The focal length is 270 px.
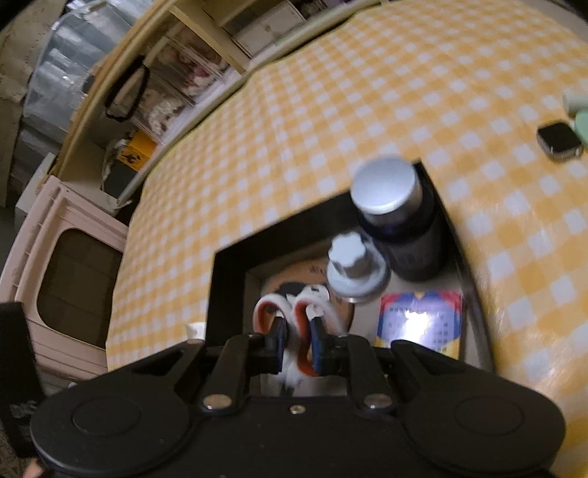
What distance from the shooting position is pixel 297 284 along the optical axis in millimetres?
246

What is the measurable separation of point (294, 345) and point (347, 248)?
89 millimetres

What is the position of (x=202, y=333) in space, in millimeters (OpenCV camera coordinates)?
(-118, 94, 307)

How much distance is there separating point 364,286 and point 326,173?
148mm

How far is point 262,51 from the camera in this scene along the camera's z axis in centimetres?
52.3

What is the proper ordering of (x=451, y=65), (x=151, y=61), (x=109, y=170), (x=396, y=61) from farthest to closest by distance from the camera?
(x=109, y=170), (x=151, y=61), (x=396, y=61), (x=451, y=65)

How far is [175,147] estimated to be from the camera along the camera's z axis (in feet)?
1.991

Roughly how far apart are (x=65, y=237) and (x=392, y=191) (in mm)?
676

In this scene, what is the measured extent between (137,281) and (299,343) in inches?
17.75

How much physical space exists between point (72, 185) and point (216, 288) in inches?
34.92

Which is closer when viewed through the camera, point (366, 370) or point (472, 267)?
point (366, 370)

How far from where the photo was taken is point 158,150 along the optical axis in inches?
26.78

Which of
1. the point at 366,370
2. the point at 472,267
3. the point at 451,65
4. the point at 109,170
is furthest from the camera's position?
the point at 109,170

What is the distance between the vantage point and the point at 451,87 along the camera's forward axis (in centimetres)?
22.8

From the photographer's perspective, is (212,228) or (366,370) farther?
(212,228)

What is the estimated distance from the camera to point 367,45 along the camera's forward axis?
332 mm

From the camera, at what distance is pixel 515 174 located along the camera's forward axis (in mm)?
170

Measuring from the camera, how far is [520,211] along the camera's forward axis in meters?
0.160

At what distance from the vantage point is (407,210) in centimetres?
13.4

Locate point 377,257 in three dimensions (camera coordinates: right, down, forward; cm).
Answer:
(5.8, 0.1, 19.9)

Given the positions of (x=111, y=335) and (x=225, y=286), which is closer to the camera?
(x=225, y=286)

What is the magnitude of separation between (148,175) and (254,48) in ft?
1.568

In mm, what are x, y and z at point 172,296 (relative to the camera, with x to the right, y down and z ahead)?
(-189, 61, 373)
